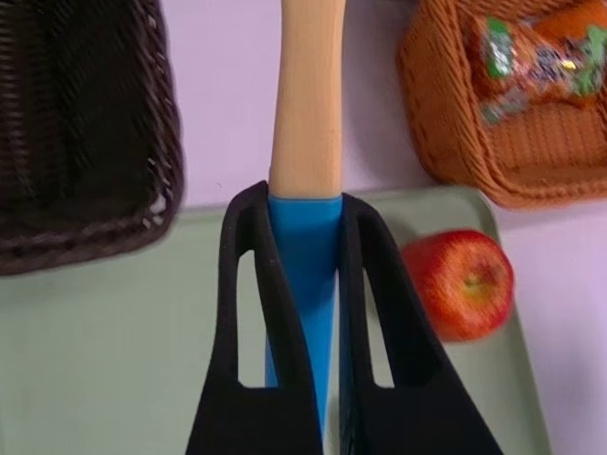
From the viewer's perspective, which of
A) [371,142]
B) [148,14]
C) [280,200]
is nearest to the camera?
[280,200]

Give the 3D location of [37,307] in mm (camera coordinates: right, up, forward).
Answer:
(-149, -45, 319)

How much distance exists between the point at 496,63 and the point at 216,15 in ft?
0.669

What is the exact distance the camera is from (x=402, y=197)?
1.490ft

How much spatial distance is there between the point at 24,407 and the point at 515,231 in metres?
0.400

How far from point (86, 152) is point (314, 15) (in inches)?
9.94

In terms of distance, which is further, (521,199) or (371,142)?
(371,142)

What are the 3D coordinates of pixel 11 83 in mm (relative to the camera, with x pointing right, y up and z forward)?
(-171, 84, 330)

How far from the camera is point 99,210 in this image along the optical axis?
272 mm

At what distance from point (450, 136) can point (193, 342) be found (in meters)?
0.225

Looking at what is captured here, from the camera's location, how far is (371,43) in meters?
0.482

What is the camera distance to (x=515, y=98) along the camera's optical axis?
45.1cm

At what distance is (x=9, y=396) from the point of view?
0.303 metres

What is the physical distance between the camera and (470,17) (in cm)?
42.9

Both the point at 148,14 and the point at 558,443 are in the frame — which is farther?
the point at 558,443

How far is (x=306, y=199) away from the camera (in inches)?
4.46

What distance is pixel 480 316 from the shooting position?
0.383 metres

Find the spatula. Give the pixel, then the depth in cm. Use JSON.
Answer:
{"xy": [312, 77], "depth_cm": 10.7}
